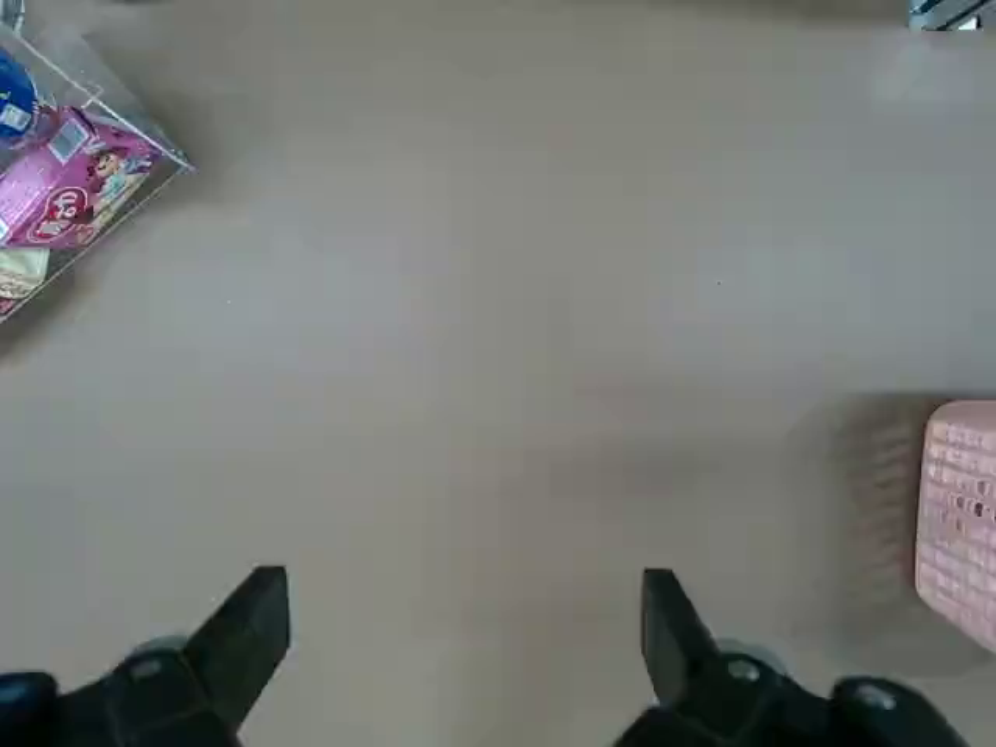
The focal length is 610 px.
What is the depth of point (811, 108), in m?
0.618
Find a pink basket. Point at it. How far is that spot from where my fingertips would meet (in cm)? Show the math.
Where the fingertips would meet: pixel (468, 578), depth ≈ 15.6 cm
Pink basket: pixel (964, 519), depth ≈ 59.7 cm
Ahead = object depth - fingertip depth = 59.7 - 15.6 = 44.1 cm
Right of the fingertips ≈ 47.1 cm
Down from the fingertips ≈ 8.6 cm
Distance = √(ahead² + right² + down²) = √(44.1² + 47.1² + 8.6²) = 65.1 cm
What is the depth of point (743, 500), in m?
0.653
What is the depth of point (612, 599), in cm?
65.6
